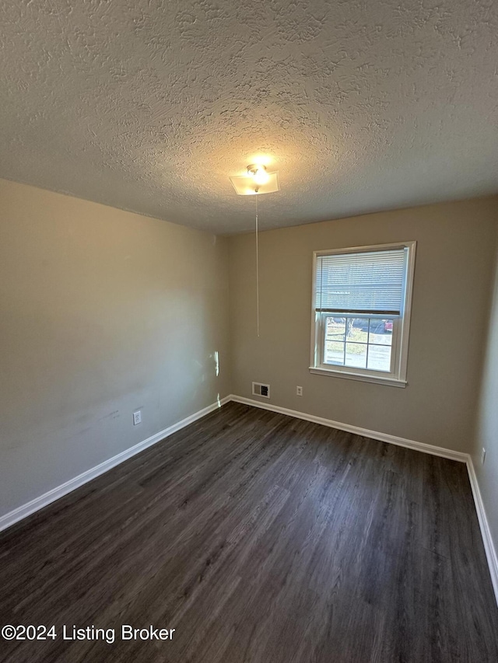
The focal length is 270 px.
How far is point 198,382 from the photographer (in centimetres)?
343

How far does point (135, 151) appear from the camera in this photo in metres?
1.47

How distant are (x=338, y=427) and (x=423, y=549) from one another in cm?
147

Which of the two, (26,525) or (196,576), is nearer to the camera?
(196,576)

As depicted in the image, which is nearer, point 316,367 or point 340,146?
point 340,146

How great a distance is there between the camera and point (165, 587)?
1.48 metres

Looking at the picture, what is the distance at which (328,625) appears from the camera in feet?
4.30

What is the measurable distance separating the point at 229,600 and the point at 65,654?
747 mm

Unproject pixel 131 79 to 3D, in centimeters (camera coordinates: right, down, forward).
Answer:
(-43, -92, 99)

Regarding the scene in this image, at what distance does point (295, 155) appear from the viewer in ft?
5.06

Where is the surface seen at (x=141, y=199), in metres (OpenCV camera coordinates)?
(-0.88, -1.07, 2.21)

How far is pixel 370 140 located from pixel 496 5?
0.67 m

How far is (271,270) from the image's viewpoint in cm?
340

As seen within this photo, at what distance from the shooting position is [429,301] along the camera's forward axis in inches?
99.0

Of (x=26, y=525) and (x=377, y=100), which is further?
(x=26, y=525)

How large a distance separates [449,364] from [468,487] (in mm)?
1004

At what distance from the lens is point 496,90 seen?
103cm

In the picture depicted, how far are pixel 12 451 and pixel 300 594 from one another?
6.76 feet

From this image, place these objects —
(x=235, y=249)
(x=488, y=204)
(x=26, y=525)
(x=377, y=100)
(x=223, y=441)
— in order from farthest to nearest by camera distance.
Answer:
(x=235, y=249) → (x=223, y=441) → (x=488, y=204) → (x=26, y=525) → (x=377, y=100)

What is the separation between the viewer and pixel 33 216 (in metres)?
1.91

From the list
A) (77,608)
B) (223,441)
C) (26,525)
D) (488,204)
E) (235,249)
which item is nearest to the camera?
(77,608)

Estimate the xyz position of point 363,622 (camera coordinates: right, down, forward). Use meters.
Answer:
(0.56, 1.42, 1.32)

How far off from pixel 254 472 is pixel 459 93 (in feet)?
8.84
